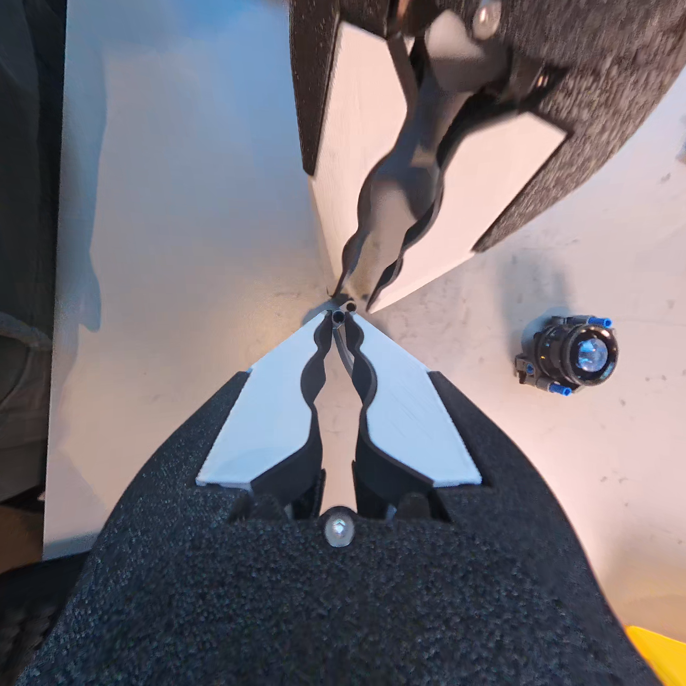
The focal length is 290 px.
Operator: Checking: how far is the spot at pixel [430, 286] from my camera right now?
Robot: about 16.7 cm
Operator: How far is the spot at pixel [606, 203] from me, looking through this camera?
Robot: about 15.8 cm
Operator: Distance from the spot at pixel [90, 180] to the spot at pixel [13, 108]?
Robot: about 3.6 cm
